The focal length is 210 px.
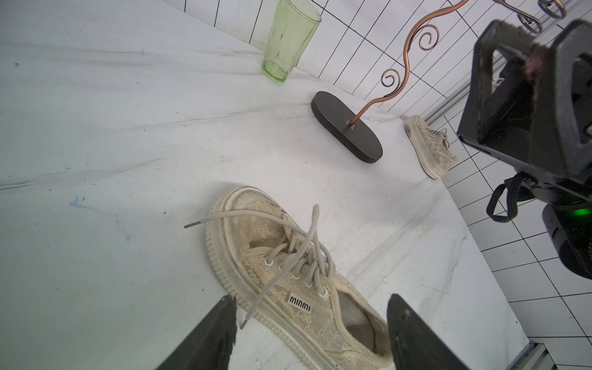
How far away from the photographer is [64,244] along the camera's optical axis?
0.174 m

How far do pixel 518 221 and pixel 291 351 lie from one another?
29.09 inches

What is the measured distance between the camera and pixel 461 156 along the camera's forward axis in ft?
2.443

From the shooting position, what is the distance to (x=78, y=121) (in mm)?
221

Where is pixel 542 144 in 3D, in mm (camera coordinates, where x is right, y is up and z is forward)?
(136, 22, 118)

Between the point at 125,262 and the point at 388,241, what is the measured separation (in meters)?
0.397

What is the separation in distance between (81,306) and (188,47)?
0.376m

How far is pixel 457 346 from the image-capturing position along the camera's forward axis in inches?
14.68

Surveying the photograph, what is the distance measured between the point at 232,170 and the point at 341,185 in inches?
8.40

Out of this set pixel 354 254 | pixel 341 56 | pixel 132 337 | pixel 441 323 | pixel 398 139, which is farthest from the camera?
pixel 398 139

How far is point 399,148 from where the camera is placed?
2.156ft

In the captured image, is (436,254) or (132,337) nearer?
(132,337)

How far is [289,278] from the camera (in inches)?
8.08

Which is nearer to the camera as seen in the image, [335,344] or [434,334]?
[434,334]

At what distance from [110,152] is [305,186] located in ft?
0.830

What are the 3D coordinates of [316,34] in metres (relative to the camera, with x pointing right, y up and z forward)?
(0.029, 0.350, 0.513)

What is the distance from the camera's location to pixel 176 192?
0.787ft

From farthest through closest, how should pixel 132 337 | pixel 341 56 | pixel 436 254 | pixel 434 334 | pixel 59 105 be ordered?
pixel 341 56, pixel 436 254, pixel 59 105, pixel 132 337, pixel 434 334

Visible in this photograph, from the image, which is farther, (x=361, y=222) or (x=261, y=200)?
(x=361, y=222)

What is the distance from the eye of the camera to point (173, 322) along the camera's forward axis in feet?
0.613

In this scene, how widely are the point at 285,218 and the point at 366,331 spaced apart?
0.145 metres

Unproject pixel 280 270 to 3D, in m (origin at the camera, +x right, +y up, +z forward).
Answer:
(-0.024, -0.078, 0.204)

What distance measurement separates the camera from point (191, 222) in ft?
0.768
